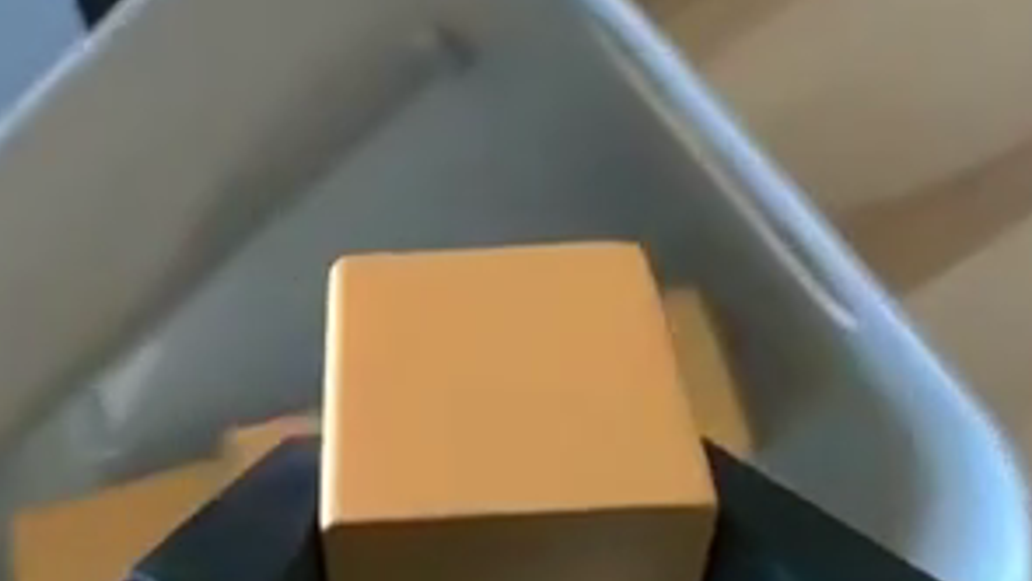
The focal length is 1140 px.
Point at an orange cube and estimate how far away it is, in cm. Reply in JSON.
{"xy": [519, 463], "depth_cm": 8.8}
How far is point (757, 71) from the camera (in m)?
0.21
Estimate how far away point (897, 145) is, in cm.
20.5
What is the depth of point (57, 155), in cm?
18.7
